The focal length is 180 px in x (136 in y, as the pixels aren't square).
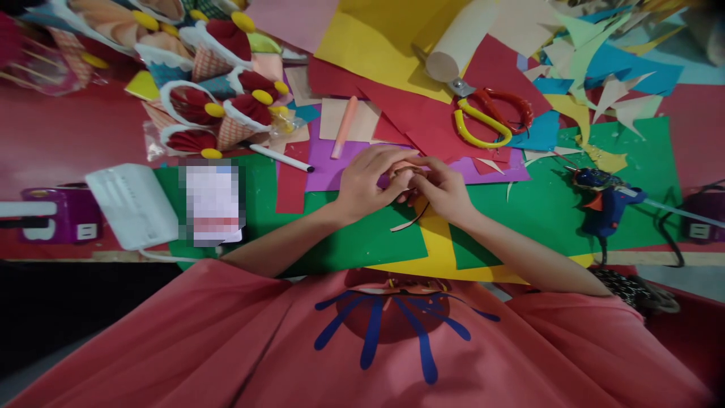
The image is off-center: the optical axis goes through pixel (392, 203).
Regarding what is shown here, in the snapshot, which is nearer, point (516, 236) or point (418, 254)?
point (516, 236)

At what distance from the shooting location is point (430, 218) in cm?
27.4

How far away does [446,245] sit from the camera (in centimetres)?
27.8

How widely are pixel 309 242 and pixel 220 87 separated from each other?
284 millimetres

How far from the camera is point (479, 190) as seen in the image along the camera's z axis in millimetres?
273

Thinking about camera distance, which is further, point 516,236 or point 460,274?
point 460,274

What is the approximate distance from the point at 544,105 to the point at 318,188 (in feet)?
1.24

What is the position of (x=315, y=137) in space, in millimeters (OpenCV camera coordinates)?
(-116, -133, 271)

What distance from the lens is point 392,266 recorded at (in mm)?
280

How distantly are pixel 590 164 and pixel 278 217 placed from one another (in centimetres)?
49.5

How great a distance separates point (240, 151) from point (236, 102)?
92 millimetres

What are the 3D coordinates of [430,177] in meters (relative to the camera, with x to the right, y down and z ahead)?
(0.046, -0.042, 0.214)

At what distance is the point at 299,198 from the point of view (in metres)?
0.27

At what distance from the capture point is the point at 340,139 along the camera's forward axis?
26.8 centimetres

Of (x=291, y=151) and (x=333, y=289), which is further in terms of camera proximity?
(x=291, y=151)

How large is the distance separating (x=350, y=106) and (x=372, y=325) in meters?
0.36

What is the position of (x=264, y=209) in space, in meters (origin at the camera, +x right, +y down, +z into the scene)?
(-0.196, 0.011, 0.275)

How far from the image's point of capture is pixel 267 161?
10.77 inches

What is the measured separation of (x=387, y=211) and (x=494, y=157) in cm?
19.5

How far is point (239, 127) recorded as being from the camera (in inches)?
8.97

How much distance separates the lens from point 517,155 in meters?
0.28
